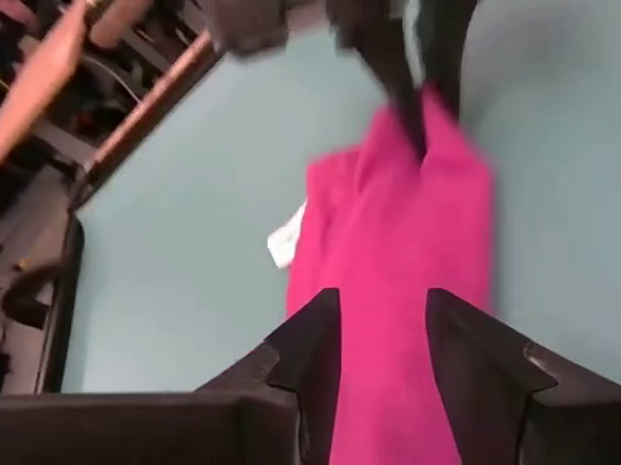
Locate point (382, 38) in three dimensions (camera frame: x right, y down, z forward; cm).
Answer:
(3.5, -9.4, 20.0)

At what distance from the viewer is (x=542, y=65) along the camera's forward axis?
0.673 feet

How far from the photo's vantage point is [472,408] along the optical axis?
0.241ft

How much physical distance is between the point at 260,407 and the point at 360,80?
0.291m

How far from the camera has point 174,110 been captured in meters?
0.521

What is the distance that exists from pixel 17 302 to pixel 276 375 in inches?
20.05

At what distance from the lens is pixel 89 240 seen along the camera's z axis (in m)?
0.522

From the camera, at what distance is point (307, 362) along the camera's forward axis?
6.7 centimetres

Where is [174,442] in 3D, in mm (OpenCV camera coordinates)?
(-12, 18, 37)

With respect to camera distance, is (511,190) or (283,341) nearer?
(283,341)

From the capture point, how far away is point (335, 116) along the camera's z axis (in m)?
0.302

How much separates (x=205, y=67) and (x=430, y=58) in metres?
0.355

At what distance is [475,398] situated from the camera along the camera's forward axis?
73 millimetres

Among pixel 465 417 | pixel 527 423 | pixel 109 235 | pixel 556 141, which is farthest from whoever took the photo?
pixel 109 235

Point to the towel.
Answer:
[393, 221]

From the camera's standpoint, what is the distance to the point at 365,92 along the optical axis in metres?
0.291

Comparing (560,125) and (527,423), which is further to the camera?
(560,125)
